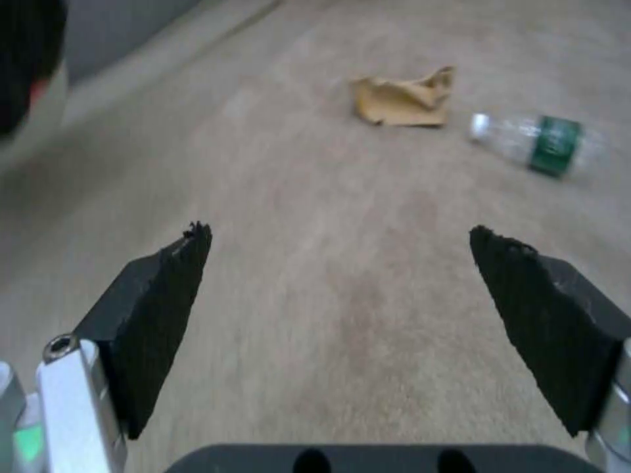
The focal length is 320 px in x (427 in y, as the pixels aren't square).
I'd like the distance from the camera to the surface at x=491, y=356.
[A] 552 mm
[B] 207 mm
[C] 127 mm
[D] 338 mm

[D] 338 mm

How far are the surface at x=164, y=66 and the surface at x=491, y=356 from each other?
[A] 1638 mm
[B] 770 mm

[B] 770 mm

In three-dimensional space, how far apart are the surface at x=117, y=88 and the surface at x=488, y=262?
[A] 1429 mm
[B] 778 mm
[C] 423 mm

[B] 778 mm

Looking at this photo, what's the depth of the surface at x=164, y=66?
[A] 730 mm
[B] 453 mm
[C] 1895 mm
[D] 1176 mm

[A] 730 mm

Is the surface at x=208, y=54 nearer the camera than the surface at x=144, y=92, or is it the reverse?
[A] the surface at x=144, y=92
[B] the surface at x=208, y=54

[A] the surface at x=144, y=92

How far back from the lens is the surface at x=488, y=262?
[A] 118 mm
[B] 57 mm

[A] 118 mm

Let me know the depth of the surface at x=117, y=88.
[A] 1101 mm
[B] 674 mm
[C] 2933 mm
[D] 1797 mm

[B] 674 mm

How far is the surface at x=358, y=154 from me, looking through this camera?
[A] 331 mm
[B] 878 mm
[C] 539 mm
[D] 1428 mm

[C] 539 mm

